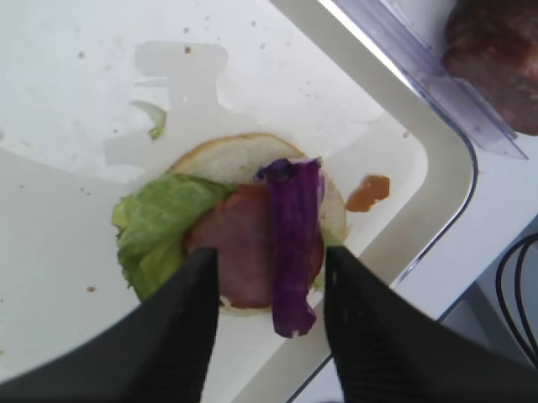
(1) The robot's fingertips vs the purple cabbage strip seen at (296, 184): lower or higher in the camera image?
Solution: lower
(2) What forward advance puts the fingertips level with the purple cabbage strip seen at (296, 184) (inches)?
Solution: ~2.0 in
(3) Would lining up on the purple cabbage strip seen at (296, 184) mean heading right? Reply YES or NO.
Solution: YES
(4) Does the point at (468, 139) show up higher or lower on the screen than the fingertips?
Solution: higher
